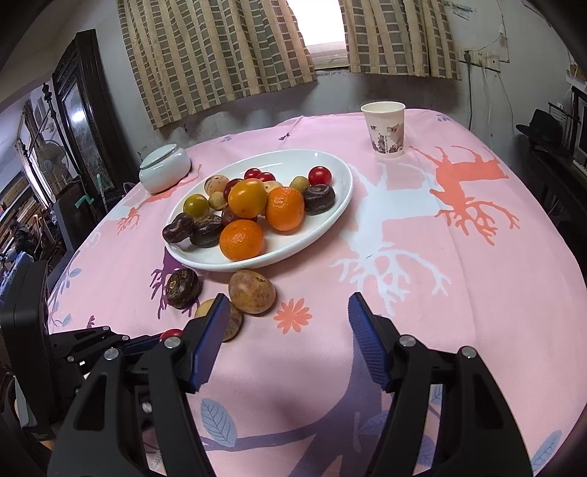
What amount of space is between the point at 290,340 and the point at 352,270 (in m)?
0.082

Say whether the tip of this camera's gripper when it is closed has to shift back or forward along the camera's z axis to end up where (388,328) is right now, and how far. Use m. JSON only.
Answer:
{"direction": "back", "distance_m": 0.045}

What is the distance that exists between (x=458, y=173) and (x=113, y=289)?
527 millimetres

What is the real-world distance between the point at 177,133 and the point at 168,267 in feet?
3.890

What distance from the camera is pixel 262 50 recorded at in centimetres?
67.8

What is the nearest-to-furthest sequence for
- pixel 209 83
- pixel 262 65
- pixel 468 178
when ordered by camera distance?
pixel 468 178, pixel 262 65, pixel 209 83

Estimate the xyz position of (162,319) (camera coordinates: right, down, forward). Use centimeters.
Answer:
(-13.9, 8.6, 20.5)

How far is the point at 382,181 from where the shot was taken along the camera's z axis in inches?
11.07

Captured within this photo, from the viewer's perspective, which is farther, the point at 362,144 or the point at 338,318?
the point at 362,144

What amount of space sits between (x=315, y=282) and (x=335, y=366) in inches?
3.13

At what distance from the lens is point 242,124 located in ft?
3.344

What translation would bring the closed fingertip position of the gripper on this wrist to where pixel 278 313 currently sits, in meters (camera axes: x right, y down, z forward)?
(-0.011, 0.027, 0.057)

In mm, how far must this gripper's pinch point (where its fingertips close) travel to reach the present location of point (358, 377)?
74

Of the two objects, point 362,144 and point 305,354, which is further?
point 362,144

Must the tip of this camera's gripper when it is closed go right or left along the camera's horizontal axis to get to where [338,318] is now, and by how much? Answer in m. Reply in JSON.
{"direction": "right", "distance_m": 0.037}

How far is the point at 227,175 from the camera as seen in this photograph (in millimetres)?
368

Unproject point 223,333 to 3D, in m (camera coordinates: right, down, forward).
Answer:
(-0.034, 0.048, 0.106)

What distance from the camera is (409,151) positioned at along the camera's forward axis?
1.051 ft

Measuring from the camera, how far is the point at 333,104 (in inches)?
34.24

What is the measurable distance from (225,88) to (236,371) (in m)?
1.018

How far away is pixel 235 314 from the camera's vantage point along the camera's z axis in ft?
0.580

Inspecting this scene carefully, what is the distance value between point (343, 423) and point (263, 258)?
14.3cm

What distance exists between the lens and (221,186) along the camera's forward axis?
32.3cm

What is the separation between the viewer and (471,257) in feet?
0.522

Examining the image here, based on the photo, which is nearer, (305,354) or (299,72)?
(305,354)

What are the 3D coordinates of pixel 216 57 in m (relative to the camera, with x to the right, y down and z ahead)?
(-0.313, -0.770, 0.685)

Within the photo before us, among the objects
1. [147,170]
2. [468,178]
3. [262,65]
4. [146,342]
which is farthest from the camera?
[262,65]
